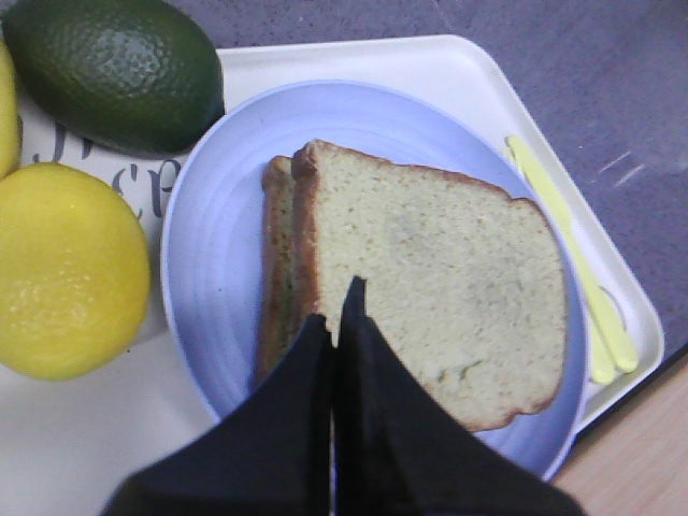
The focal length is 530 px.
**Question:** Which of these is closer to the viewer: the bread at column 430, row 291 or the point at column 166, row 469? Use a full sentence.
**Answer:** Looking at the bread at column 430, row 291 and the point at column 166, row 469, what sits nearer the lens is the point at column 166, row 469.

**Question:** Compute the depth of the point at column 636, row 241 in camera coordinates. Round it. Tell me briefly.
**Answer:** The point at column 636, row 241 sits 41cm from the camera.

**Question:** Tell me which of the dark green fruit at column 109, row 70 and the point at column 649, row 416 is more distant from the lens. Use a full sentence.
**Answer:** Comparing the point at column 649, row 416 and the dark green fruit at column 109, row 70, the more distant object is the point at column 649, row 416.

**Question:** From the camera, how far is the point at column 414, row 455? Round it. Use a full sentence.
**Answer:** The camera's distance to the point at column 414, row 455 comes out to 7cm.

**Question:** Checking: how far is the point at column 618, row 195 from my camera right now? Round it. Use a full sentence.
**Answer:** In this image, the depth of the point at column 618, row 195 is roughly 43cm.

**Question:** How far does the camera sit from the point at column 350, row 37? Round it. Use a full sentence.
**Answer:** The depth at the point at column 350, row 37 is 37cm.

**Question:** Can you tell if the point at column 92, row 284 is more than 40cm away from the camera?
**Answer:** no

